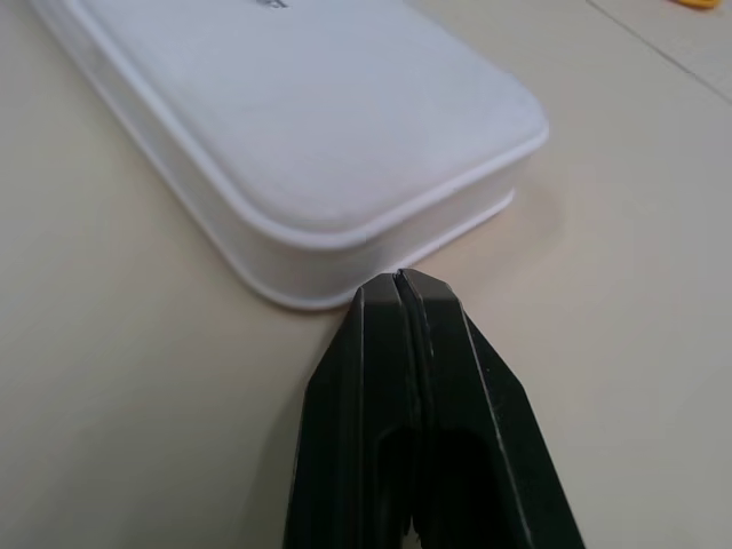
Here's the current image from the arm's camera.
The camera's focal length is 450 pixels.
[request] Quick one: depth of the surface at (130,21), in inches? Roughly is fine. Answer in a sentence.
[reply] The depth of the surface at (130,21) is 4 inches.
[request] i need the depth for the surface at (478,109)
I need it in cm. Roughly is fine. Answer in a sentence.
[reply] The surface at (478,109) appears at a camera distance of 10 centimeters.
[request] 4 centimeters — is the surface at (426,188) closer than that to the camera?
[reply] No
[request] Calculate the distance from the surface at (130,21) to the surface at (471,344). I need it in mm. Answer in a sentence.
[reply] Measured point to point, the surface at (130,21) and the surface at (471,344) are 105 millimeters apart.
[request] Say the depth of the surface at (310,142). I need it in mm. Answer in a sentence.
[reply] In this image, the depth of the surface at (310,142) is roughly 88 millimeters.
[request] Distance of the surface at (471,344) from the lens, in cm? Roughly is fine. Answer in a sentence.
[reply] Seen from the camera, the surface at (471,344) lies at a depth of 7 centimeters.
